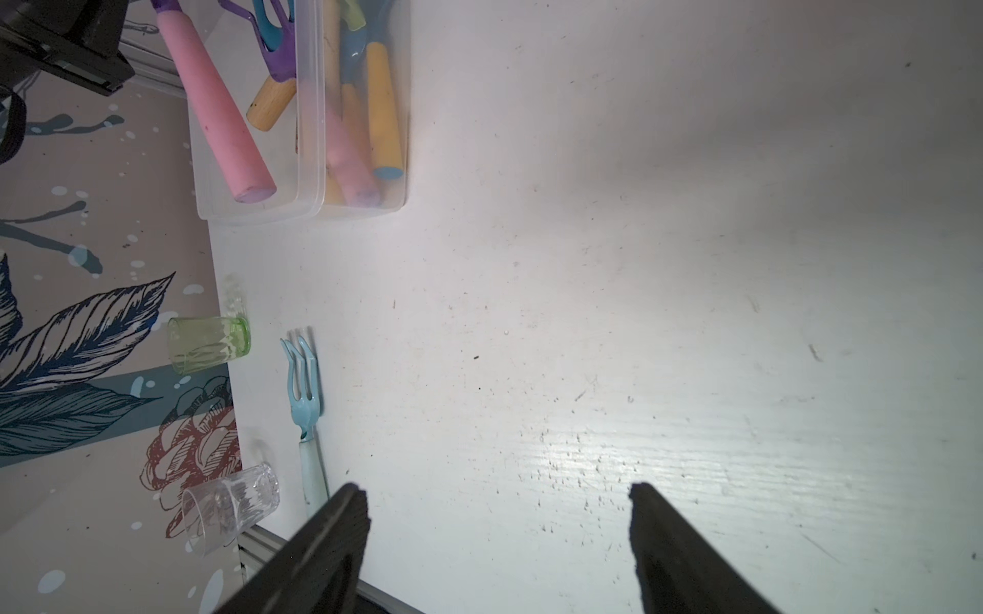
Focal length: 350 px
The z-distance from the camera to the pale blue fork near (305, 408) is 416 millimetres.
From the hand's current position, the pale blue fork near (305, 408) is to the left.
